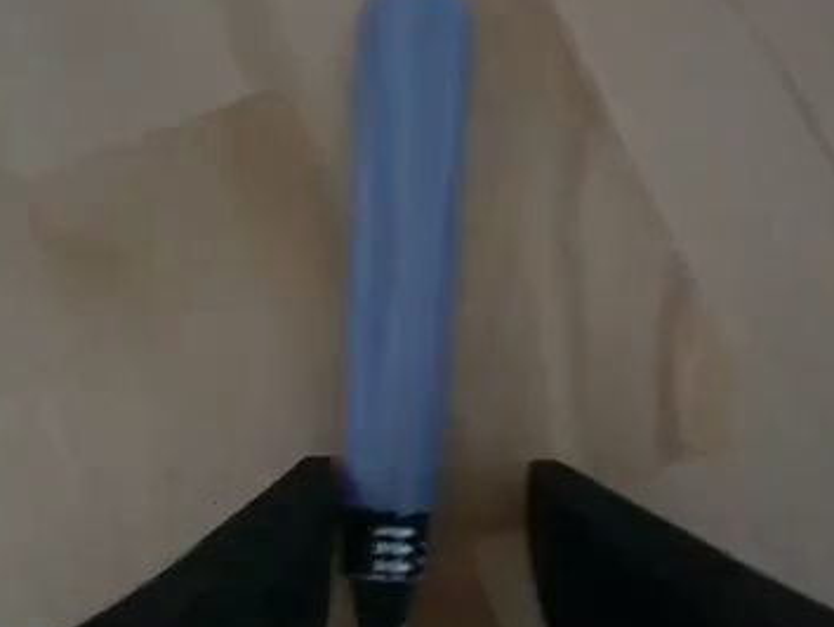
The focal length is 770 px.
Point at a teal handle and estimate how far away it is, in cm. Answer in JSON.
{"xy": [418, 20], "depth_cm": 10.5}
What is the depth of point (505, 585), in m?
0.103
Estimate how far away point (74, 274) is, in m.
0.112
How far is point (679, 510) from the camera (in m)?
0.104
